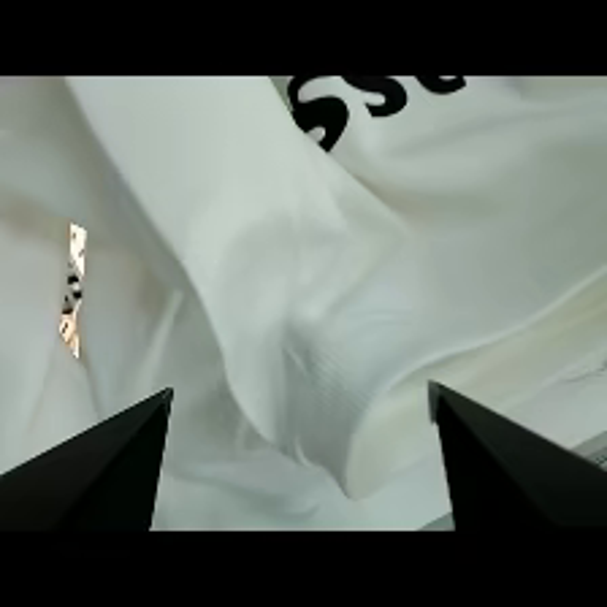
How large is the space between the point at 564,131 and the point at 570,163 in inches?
0.77

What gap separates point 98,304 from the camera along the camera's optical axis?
0.330 meters

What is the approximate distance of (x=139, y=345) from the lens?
1.085ft

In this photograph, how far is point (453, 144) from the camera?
1.220 feet

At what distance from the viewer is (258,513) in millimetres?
357

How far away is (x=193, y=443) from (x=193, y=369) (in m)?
0.039

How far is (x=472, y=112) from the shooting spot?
373 mm

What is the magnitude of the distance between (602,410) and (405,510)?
161 millimetres

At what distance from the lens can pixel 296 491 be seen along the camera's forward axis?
0.359 meters

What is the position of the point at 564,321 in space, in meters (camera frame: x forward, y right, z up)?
(0.412, 0.178, -0.005)

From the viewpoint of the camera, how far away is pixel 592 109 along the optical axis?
38.9 centimetres

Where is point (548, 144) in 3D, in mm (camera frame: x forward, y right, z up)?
(387, 158, 101)

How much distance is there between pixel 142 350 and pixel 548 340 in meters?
0.253

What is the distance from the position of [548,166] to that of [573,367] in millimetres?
133

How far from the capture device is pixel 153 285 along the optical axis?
1.070ft

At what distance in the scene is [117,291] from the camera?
1.076ft

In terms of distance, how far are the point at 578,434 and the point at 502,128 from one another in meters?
0.215

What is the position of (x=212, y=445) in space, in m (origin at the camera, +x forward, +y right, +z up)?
(0.337, -0.036, -0.068)
